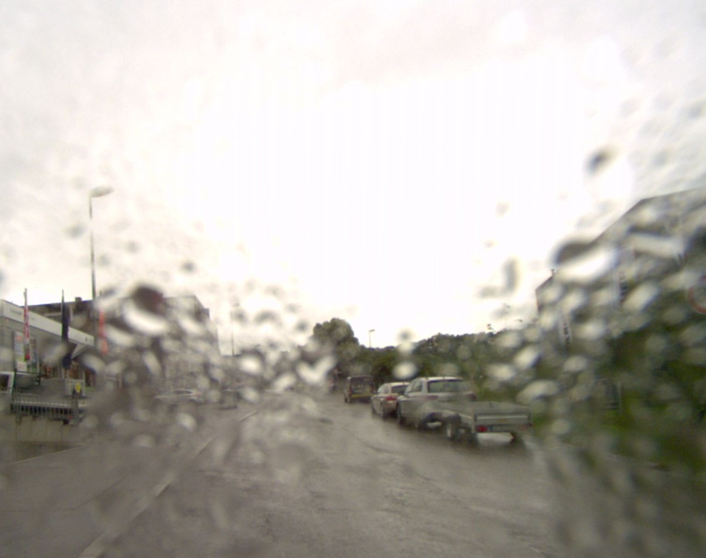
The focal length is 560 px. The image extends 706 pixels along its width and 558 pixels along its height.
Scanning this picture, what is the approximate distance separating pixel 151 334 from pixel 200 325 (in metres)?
8.69

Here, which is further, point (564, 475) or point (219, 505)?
point (564, 475)

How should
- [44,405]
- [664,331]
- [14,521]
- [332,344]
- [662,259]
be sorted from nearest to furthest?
[14,521], [664,331], [44,405], [662,259], [332,344]

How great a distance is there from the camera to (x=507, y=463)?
36.5 ft

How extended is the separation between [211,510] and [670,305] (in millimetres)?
9190

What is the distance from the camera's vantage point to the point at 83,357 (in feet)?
116

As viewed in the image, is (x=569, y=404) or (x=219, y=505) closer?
(x=219, y=505)

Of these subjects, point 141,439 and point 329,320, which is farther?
point 329,320

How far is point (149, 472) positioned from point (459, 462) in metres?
6.28

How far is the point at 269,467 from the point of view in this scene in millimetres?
11027

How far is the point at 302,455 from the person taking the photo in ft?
41.9

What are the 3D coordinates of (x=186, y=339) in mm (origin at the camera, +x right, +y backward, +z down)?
(-17789, -56369, 6072)

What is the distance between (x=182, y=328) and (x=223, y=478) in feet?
157

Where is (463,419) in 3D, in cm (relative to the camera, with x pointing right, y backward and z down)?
(258, -1413, 348)

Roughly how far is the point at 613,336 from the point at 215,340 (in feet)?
185

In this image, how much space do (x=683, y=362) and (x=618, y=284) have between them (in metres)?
10.4

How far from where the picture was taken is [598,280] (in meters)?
37.0

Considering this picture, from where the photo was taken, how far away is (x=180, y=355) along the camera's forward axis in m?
52.2

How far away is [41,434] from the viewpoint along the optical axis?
1527 centimetres

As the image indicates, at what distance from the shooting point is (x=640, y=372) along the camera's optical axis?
11.7 metres

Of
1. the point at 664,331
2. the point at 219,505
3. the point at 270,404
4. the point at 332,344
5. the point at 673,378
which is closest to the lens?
the point at 219,505

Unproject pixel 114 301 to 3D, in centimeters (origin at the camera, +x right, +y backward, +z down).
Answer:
(-2250, -4934, 178)

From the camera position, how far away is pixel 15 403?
1552 centimetres
